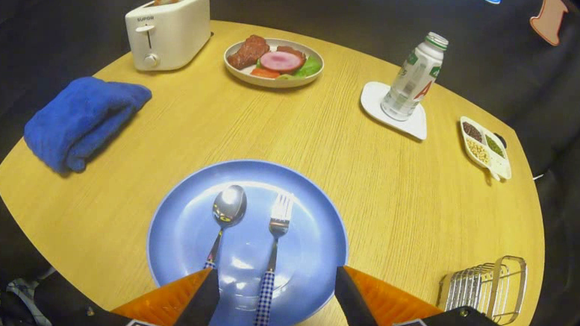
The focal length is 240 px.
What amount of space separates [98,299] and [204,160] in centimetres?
25.0

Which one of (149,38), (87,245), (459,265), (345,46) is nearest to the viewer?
(87,245)

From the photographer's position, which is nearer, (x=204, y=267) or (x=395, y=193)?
(x=204, y=267)

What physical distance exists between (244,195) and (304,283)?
5.08 inches

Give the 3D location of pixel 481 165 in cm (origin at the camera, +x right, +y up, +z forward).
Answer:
(37.3, 0.2, 37.1)

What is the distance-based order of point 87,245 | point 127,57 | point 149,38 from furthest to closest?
point 127,57 → point 149,38 → point 87,245

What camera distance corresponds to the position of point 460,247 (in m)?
0.27

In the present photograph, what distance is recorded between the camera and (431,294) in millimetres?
223

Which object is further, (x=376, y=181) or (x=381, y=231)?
(x=376, y=181)

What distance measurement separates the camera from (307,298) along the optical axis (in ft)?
0.66

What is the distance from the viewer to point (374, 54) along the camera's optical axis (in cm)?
60.2

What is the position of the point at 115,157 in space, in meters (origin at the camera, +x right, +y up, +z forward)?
(-0.252, 0.013, 0.290)

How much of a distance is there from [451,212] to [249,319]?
1.040ft

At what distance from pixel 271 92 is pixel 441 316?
432 mm

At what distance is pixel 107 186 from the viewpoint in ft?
0.85

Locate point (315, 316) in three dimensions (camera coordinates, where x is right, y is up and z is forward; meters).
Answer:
(0.028, -0.179, 0.202)

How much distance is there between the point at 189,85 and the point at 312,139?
260 millimetres

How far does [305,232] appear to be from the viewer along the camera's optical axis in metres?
0.26

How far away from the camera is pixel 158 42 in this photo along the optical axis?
14.12 inches

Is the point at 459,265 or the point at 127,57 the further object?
the point at 127,57

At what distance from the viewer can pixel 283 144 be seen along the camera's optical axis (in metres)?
0.35

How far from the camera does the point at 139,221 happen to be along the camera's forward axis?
9.48 inches

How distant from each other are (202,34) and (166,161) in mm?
383
